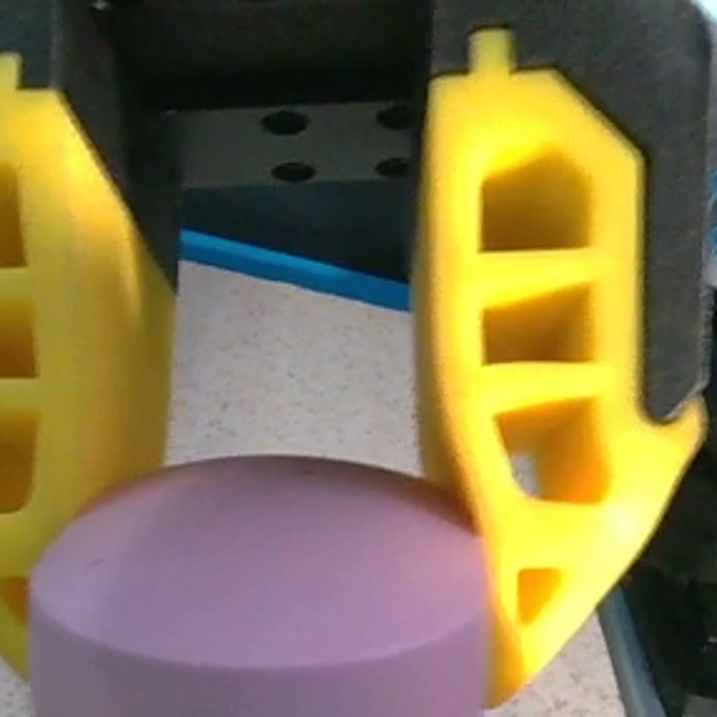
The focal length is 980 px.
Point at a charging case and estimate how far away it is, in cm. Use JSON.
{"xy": [259, 693], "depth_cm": 7.1}
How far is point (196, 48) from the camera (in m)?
0.119
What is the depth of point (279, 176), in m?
0.149
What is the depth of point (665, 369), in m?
0.092
